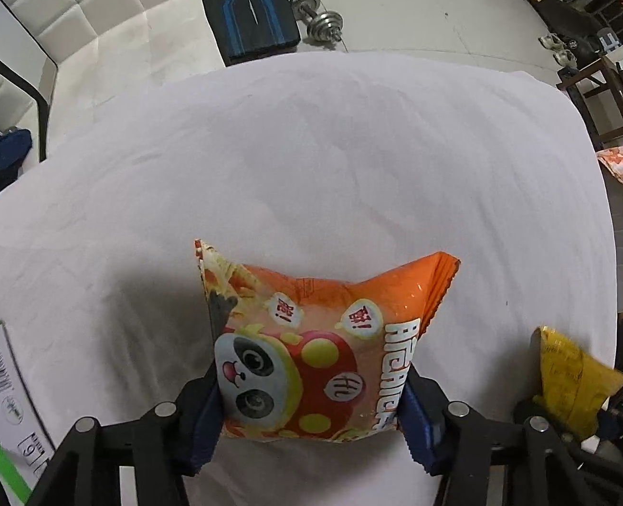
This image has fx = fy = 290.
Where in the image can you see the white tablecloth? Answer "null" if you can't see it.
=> x=308, y=165
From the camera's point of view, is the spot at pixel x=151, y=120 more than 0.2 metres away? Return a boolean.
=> False
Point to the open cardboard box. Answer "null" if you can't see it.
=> null
